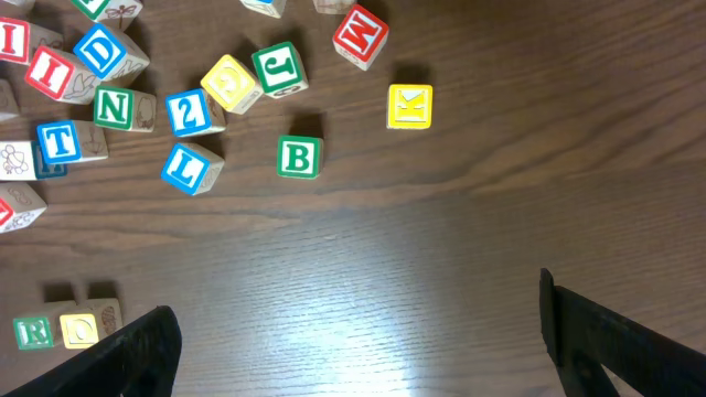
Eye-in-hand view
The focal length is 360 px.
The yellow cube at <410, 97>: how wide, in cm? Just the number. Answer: 3
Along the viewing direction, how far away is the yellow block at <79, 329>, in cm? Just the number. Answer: 29
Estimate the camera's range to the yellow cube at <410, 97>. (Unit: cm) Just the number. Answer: 25
